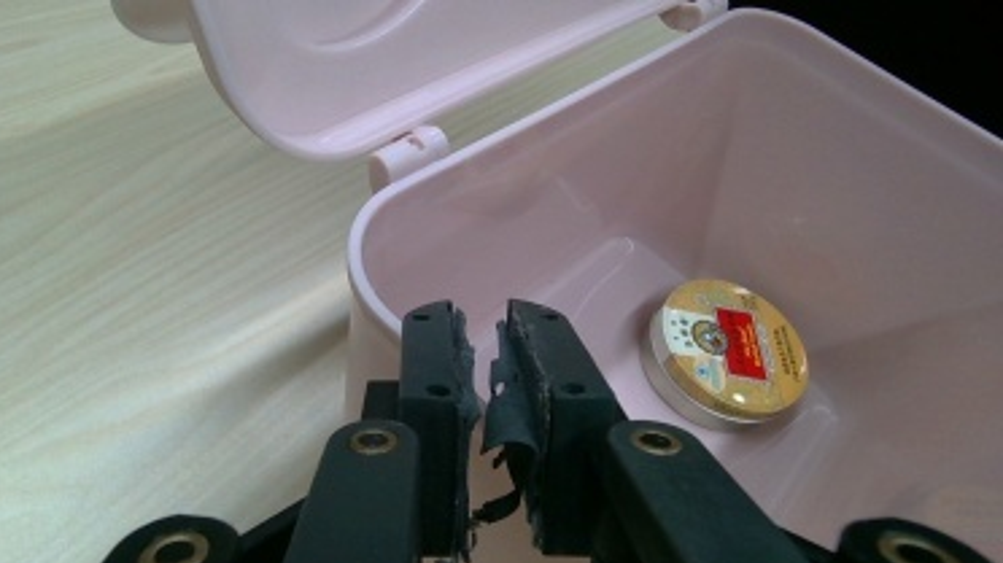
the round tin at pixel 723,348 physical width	67 mm.
